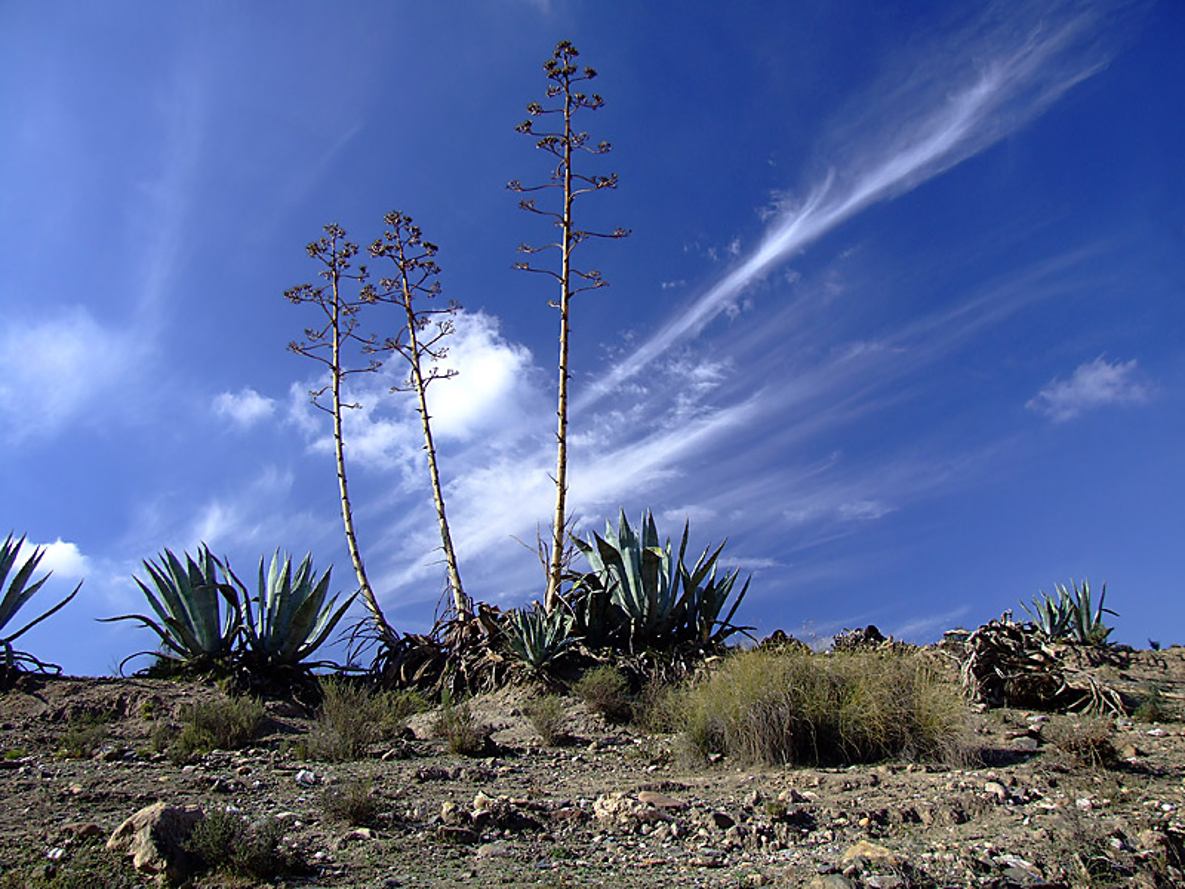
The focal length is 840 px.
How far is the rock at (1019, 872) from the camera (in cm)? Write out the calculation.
Opposite edges: (995, 857), (1043, 883)
Real size ≈ 27.4 cm
Size in the image = √((1043 − 995)² + (883 − 857)²) = 55 px
Distance = focal length × real size / size in the image = 840 × 27.4 / 55 = 418.5 cm
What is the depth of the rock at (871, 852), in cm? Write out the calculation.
Opposite edges: (841, 858), (900, 859)
Real size ≈ 30.7 cm
Size in the image = √((900 − 841)² + (859 − 858)²) = 59 px
Distance = focal length × real size / size in the image = 840 × 30.7 / 59 = 437.1 cm
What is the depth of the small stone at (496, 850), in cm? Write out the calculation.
Opposite edges: (476, 852), (512, 849)
Real size ≈ 20.1 cm
Size in the image = √((512 − 476)² + (852 − 849)²) = 36 px
Distance = focal length × real size / size in the image = 840 × 20.1 / 36 = 469.0 cm
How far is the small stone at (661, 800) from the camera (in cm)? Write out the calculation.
Opposite edges: (637, 794), (685, 807)
Real size ≈ 33.1 cm
Size in the image = √((685 − 637)² + (807 − 794)²) = 50 px
Distance = focal length × real size / size in the image = 840 × 33.1 / 50 = 556.1 cm
